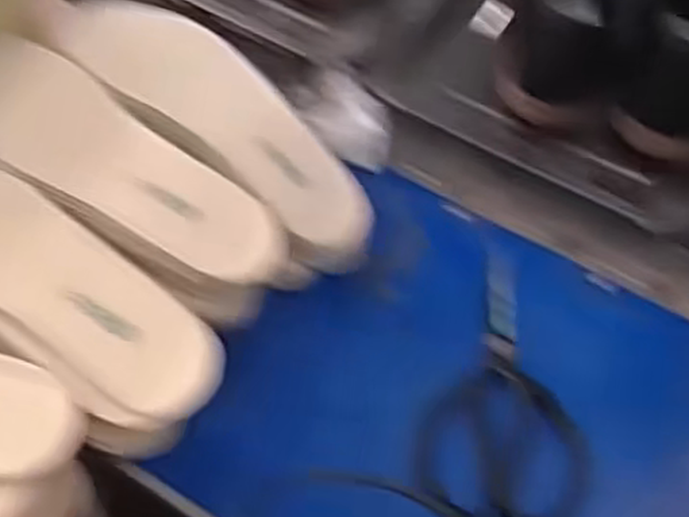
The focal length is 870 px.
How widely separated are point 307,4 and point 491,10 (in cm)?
14.6

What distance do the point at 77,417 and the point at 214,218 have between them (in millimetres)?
158

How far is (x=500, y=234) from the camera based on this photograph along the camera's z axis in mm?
650

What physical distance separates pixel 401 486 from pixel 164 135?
272 millimetres

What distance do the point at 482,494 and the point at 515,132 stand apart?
27.4 cm

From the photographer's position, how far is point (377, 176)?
0.659 meters

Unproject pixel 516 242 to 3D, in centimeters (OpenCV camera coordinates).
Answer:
(12.6, -1.2, 64.7)

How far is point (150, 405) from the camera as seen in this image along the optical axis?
461 millimetres

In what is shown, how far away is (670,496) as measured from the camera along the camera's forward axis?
536mm

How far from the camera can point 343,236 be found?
1.956ft

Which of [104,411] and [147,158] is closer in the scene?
[104,411]

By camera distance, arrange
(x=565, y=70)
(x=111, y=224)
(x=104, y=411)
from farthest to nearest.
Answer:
1. (x=565, y=70)
2. (x=111, y=224)
3. (x=104, y=411)

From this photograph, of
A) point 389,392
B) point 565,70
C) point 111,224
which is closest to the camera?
point 111,224

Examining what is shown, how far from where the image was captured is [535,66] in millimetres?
660

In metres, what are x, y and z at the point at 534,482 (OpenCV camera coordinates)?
(0.117, 0.139, 0.545)

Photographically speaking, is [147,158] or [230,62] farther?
[230,62]

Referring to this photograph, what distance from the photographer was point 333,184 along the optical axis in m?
0.592

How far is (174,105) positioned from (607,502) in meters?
0.388

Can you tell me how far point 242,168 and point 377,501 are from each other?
0.237 metres

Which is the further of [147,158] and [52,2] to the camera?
[52,2]

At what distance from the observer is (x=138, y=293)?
49.3cm

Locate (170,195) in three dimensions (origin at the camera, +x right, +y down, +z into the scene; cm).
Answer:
(-11.1, -4.0, 54.8)

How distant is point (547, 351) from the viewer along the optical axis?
0.588 meters
